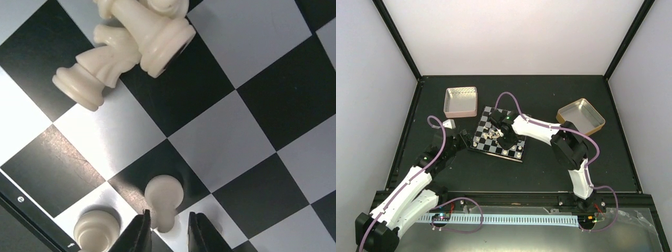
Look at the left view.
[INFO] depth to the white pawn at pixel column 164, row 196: 9.7 centimeters.
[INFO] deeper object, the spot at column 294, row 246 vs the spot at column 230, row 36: The spot at column 294, row 246.
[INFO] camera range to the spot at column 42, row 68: 9.1 centimeters.
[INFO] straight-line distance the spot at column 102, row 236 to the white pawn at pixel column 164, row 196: 3.1 centimeters.
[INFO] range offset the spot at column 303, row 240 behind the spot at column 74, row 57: 2.6 centimeters.
